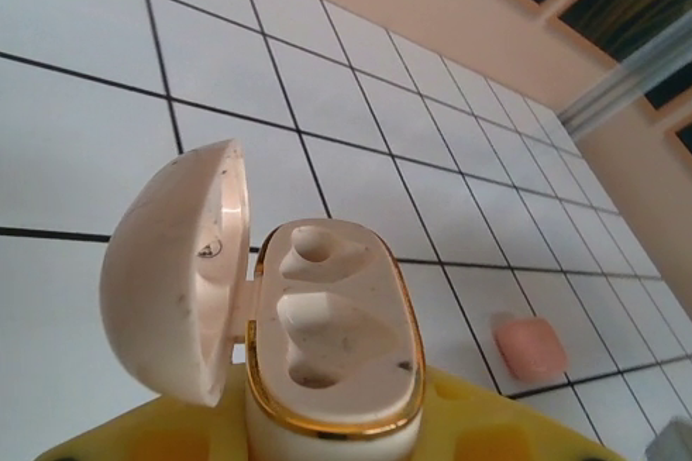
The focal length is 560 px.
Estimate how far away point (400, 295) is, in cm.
8.0
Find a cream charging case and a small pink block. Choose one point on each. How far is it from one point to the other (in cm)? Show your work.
Cream charging case: pixel (334, 341), depth: about 7.6 cm
Small pink block: pixel (529, 346), depth: about 38.2 cm
Offset across the image: about 16.9 cm
Depth offset = 38.2 - 7.6 = 30.6 cm
Total distance = sqrt(offset across the image^2 + depth offset^2) = sqrt(16.9^2 + 30.6^2) = 35.0 cm
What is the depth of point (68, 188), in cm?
25.0
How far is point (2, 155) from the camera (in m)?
0.238
